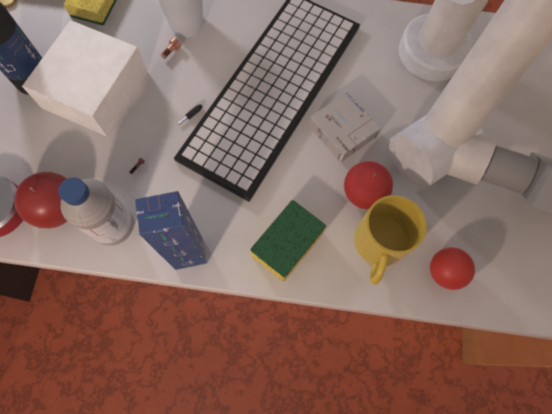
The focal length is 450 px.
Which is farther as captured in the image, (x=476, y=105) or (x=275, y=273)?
(x=275, y=273)

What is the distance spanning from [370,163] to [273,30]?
28.8 cm

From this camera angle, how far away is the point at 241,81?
0.706m

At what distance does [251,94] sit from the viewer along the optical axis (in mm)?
700

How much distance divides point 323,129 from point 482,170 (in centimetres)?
22.4

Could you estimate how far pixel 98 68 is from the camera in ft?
2.143

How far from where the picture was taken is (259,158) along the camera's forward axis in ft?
2.177

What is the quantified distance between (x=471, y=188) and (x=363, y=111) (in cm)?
19.7

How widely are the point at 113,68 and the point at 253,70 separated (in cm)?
20.8

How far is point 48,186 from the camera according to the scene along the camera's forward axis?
58.7cm

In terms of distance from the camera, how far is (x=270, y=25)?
0.742m

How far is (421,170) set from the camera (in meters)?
0.607

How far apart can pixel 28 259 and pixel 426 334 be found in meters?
1.234

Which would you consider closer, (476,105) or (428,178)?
(476,105)

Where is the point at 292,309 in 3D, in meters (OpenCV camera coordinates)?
(0.056, 0.336, 1.485)

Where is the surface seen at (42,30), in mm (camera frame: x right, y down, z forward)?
(-386, -292, 746)

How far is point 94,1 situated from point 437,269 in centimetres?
67.0

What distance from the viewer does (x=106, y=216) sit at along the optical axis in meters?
0.548

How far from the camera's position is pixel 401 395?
4.623ft

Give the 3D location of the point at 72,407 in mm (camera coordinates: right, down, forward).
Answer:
(-620, 610, 1377)
